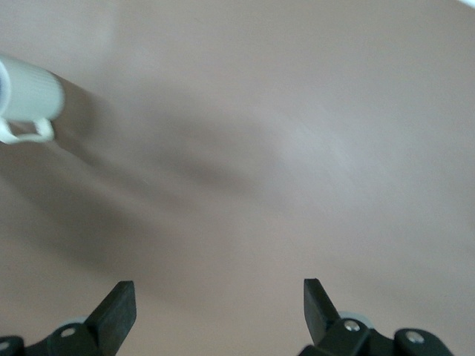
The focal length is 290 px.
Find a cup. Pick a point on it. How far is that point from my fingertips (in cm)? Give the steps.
Where the fingertips would meet: at (220, 283), depth: about 16.4 cm
Cup: at (26, 96), depth: about 35.6 cm
Ahead = object depth - fingertip depth = 35.6 - 16.4 = 19.2 cm
Right of the fingertips: about -25.6 cm
Down from the fingertips: about -16.3 cm
Straight-line distance = sqrt(ahead^2 + right^2 + down^2) = sqrt(19.2^2 + (-25.6)^2 + (-16.3)^2) = 35.9 cm
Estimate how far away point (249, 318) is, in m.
0.449
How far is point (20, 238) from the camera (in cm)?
45.8
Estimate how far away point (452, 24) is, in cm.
36.0
